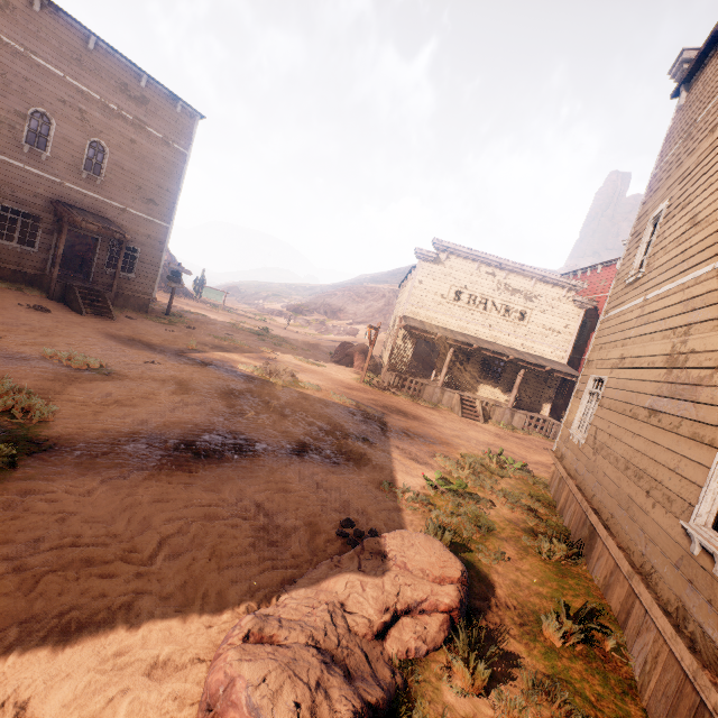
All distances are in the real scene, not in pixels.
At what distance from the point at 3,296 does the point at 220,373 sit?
8.53 meters

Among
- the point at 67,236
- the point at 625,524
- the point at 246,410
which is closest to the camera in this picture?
the point at 625,524

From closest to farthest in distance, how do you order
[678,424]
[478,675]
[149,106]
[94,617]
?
[94,617], [478,675], [678,424], [149,106]

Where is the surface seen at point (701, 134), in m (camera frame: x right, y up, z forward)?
(6.78, 4.45, 7.10)

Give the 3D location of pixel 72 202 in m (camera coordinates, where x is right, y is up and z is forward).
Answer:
(-12.76, 6.97, 15.98)

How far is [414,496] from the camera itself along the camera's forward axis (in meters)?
6.71

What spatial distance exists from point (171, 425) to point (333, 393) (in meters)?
7.52

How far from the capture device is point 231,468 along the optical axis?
19.5 feet

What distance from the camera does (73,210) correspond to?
1519cm

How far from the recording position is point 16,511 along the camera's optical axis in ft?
12.1

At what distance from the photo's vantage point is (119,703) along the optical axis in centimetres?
238

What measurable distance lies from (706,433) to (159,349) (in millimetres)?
13911

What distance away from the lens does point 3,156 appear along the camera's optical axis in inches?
547

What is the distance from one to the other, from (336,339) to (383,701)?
4019cm

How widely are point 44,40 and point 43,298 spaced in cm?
991

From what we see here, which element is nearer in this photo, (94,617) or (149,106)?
(94,617)

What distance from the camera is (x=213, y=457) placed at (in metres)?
6.14

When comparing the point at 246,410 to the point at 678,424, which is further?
the point at 246,410

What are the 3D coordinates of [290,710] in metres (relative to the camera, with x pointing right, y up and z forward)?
(-0.43, -2.20, 2.24)

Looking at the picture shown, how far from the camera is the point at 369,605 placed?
3602 millimetres

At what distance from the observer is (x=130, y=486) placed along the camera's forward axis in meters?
4.69

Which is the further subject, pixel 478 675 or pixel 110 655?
pixel 478 675

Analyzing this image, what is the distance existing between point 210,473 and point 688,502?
6.05m
